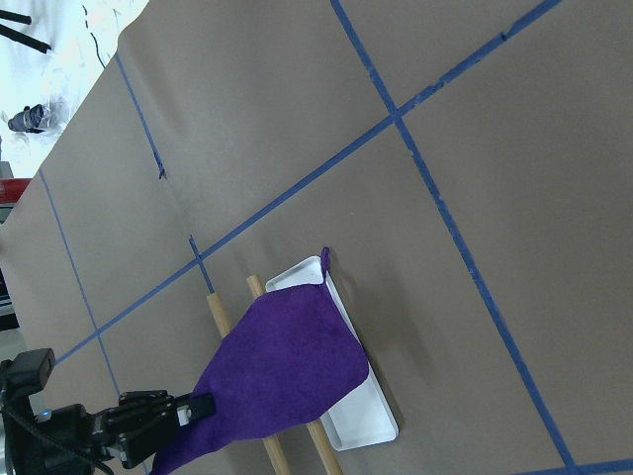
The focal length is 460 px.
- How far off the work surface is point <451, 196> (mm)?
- It's 0mm up.
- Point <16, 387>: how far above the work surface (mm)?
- It's 312mm up.
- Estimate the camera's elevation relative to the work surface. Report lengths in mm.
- The camera is at 467mm.
